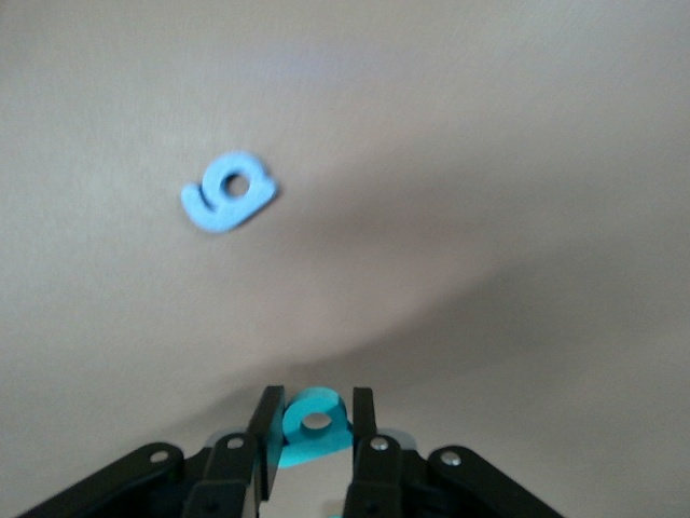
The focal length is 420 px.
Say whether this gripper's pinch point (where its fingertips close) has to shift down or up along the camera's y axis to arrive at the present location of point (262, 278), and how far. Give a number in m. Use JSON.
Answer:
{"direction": "up", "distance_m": 0.052}

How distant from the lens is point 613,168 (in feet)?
0.578

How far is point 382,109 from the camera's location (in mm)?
167

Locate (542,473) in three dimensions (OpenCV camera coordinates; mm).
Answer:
(94, 102, 199)

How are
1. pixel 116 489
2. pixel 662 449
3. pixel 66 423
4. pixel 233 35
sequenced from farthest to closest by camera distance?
pixel 662 449 > pixel 66 423 > pixel 233 35 > pixel 116 489

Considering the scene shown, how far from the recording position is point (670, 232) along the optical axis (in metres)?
0.182

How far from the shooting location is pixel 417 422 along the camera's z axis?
190 mm

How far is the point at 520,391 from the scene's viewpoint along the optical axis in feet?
0.626

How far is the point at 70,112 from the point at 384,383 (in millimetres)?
168

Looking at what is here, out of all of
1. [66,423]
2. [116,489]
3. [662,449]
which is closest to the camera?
[116,489]

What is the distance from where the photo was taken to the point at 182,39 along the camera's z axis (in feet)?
0.517

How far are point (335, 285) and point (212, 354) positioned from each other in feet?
0.199

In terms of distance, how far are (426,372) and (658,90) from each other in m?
0.154

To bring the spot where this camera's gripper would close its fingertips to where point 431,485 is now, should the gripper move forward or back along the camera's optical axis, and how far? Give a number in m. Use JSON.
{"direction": "back", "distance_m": 0.057}

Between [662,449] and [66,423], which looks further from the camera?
[662,449]

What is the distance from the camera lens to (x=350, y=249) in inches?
6.89

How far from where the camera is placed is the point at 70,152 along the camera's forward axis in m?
0.161

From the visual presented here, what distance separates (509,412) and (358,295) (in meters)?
0.091

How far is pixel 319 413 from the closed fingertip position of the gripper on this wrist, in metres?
0.023

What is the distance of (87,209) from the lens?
0.542 feet

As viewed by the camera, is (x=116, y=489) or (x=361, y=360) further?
(x=361, y=360)

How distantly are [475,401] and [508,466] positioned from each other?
38mm

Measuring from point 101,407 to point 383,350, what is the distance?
12.4 centimetres

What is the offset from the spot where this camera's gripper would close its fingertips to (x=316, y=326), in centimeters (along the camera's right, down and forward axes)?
(-0.3, -3.2, 1.6)

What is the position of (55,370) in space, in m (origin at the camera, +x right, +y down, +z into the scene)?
(-0.124, 0.047, 0.175)

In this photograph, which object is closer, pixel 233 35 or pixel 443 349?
pixel 233 35

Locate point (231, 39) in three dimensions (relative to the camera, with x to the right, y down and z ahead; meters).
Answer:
(-0.045, -0.085, 0.159)
